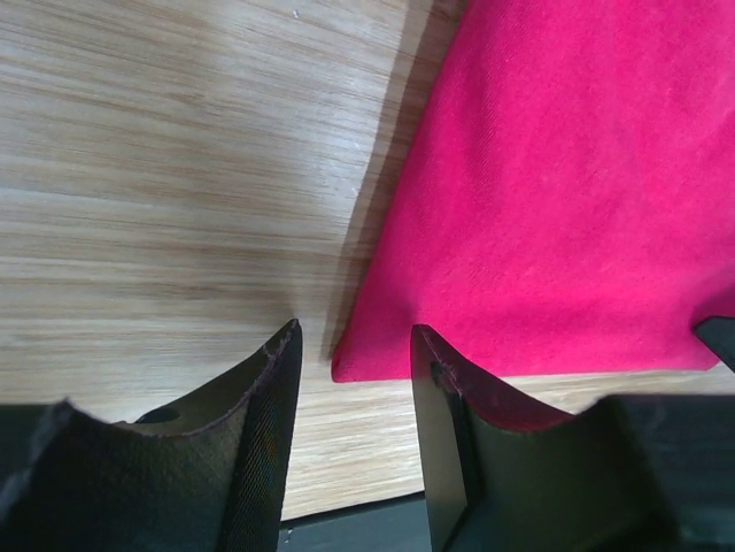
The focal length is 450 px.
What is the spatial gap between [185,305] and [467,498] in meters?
0.096

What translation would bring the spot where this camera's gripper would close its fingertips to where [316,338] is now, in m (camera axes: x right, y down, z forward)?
(-0.015, 0.003, 0.007)

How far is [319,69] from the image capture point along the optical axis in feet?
0.382

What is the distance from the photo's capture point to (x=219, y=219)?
12.4 cm

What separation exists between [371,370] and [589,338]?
102mm

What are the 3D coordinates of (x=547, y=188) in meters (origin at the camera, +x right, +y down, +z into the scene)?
(0.060, -0.030, 0.151)

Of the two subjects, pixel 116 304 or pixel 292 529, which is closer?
pixel 116 304

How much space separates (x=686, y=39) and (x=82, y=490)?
184mm

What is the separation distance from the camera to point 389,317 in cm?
15.6

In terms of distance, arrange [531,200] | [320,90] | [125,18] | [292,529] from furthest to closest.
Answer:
[292,529], [531,200], [320,90], [125,18]

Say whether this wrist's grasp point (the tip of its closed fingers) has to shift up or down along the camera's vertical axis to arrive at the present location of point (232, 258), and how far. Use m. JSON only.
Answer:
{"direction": "up", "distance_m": 0.024}

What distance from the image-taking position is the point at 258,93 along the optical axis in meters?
0.113

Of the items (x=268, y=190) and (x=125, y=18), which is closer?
(x=125, y=18)

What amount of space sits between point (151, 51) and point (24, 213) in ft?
0.157

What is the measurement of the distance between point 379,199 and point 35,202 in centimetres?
9.0

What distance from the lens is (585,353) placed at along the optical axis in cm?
20.1

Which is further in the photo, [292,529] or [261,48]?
[292,529]

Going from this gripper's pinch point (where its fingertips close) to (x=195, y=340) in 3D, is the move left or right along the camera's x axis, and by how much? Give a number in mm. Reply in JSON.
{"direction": "left", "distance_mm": 50}

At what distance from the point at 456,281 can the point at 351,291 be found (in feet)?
0.119

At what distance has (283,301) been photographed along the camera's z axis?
144mm

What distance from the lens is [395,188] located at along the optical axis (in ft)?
0.464

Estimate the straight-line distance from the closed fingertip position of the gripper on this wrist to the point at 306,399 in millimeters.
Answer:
38

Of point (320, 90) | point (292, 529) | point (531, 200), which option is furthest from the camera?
point (292, 529)

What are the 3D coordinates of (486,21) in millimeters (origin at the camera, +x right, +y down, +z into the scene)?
(32, -69, 120)

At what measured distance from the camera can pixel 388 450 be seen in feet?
0.666

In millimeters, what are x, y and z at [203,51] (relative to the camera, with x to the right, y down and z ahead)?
(-38, -53, 104)

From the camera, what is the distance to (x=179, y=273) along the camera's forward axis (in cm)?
12.6
